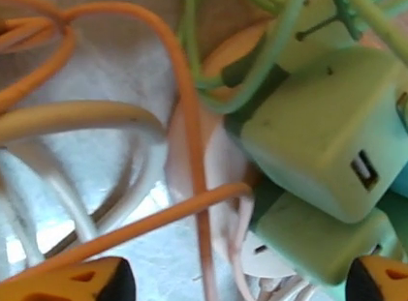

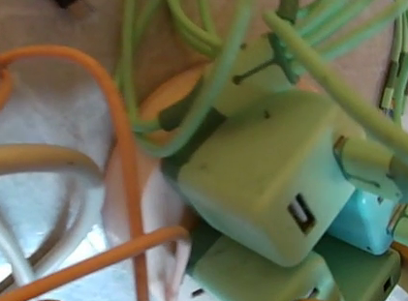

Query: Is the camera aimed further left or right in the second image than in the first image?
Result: Right
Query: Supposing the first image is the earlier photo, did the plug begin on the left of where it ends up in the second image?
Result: No
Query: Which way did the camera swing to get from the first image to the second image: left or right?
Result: Right
